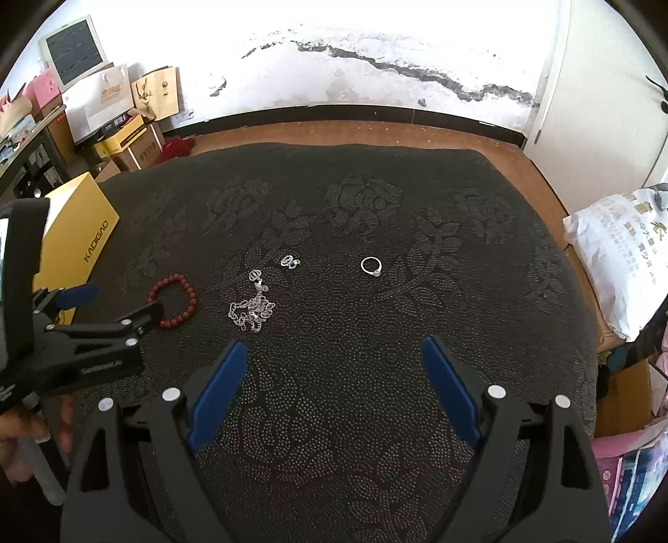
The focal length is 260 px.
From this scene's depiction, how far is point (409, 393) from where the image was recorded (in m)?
0.178

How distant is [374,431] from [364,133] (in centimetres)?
139.4

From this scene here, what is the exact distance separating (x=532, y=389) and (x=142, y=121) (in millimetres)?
1761

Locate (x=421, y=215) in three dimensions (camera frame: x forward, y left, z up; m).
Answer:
(0.279, -0.098, 0.067)

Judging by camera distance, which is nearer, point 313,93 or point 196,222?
point 196,222

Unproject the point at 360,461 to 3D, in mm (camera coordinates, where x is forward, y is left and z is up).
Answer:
(150, -18, -137)

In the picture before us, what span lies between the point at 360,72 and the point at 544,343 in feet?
4.810

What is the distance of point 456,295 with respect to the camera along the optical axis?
0.730 ft

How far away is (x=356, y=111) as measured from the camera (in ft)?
4.190

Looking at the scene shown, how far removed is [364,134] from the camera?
123.0 cm

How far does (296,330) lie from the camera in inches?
8.28

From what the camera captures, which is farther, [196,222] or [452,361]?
[196,222]

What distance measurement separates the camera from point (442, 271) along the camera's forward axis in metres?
0.237

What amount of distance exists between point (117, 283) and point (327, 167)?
1.066ft

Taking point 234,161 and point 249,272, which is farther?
point 234,161

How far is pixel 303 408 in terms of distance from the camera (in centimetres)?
17.4

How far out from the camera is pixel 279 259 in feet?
0.821
